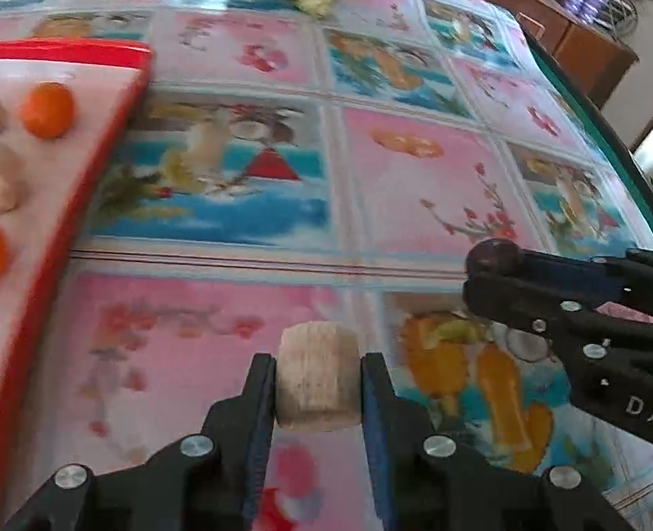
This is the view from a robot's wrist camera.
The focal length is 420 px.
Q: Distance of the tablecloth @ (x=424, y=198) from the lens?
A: Close to 25.0 cm.
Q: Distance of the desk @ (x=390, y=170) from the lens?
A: Close to 25.5 cm.
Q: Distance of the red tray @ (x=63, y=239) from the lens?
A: Close to 15.1 cm.
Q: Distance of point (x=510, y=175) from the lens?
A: Close to 29.2 cm.
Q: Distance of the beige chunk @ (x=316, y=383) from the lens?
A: Close to 10.4 cm.
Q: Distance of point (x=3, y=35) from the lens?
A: Close to 25.8 cm.
